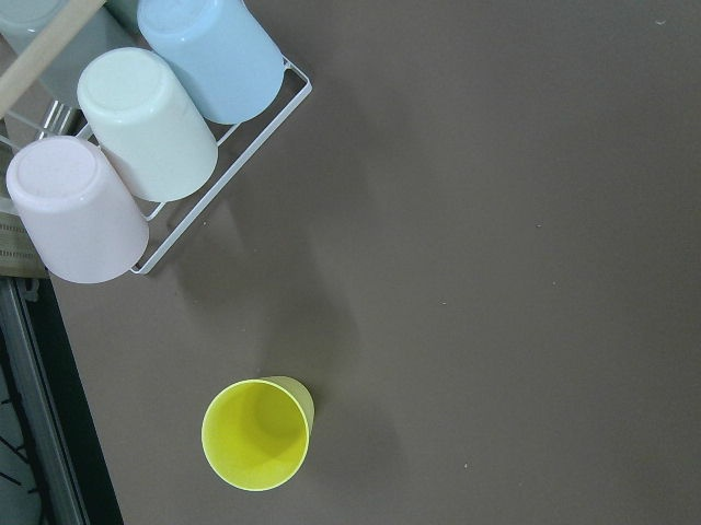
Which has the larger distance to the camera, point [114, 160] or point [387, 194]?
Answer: point [387, 194]
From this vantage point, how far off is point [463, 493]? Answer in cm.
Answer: approximately 41 cm
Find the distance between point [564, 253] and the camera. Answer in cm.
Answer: approximately 42 cm
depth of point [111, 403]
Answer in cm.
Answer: approximately 45 cm
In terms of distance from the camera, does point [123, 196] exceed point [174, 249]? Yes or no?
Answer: no
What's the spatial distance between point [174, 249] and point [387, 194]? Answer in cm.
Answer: approximately 19 cm
